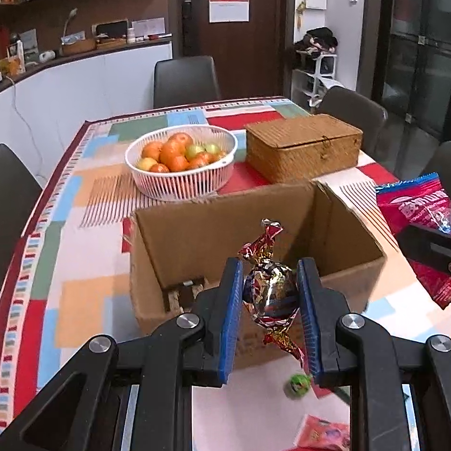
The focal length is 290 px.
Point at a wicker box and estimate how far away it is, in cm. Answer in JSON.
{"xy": [304, 149], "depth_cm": 61.5}
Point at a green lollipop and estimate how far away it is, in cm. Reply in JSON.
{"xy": [297, 386], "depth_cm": 26.6}
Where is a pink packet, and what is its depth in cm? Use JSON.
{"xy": [324, 436], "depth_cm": 22.1}
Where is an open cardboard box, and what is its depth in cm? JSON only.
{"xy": [197, 245], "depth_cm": 35.6}
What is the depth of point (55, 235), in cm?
46.1
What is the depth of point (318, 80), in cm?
209.8
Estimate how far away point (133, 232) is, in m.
0.28
